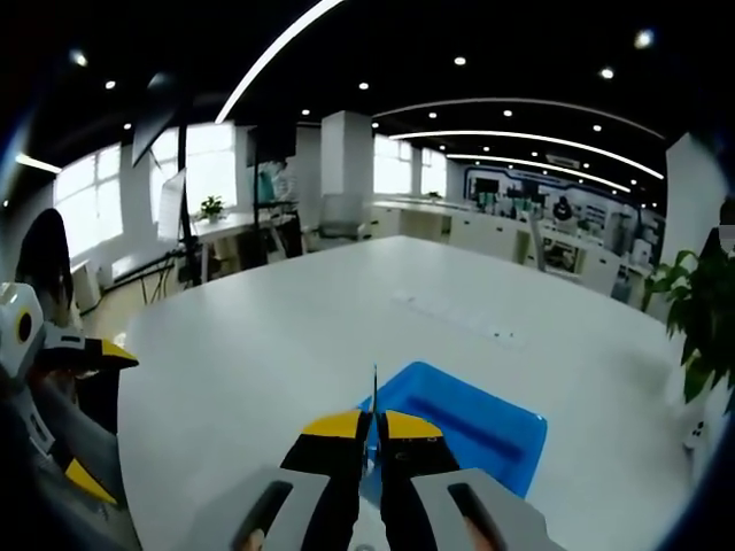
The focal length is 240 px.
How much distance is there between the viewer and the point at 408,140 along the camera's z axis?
4.926 meters

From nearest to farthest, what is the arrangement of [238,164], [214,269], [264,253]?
[214,269], [264,253], [238,164]

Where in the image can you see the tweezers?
(372, 405)

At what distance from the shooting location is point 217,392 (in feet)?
0.861

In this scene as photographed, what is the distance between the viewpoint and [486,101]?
244.0 cm

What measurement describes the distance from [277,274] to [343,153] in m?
3.450

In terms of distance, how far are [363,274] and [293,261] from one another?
0.275 meters

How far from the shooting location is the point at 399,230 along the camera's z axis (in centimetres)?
314.5

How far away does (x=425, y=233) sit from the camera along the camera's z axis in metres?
3.511

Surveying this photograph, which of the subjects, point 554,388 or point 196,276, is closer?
point 554,388

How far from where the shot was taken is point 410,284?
0.618 meters

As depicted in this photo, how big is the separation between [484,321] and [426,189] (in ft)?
18.635

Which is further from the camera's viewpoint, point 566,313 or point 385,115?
point 385,115

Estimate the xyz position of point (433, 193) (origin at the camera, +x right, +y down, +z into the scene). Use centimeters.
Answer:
(143.5, -226.7, 511.1)

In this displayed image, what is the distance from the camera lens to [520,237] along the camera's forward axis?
85.90 inches

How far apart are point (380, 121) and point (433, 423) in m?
5.013

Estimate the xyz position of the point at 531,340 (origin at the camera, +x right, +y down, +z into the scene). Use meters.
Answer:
(0.303, 0.091, 0.381)

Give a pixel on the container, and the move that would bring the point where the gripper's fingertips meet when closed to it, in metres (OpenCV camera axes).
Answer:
[482, 432], offset (0.119, 0.092, 0.089)

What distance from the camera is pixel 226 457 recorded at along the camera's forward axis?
17.9 centimetres
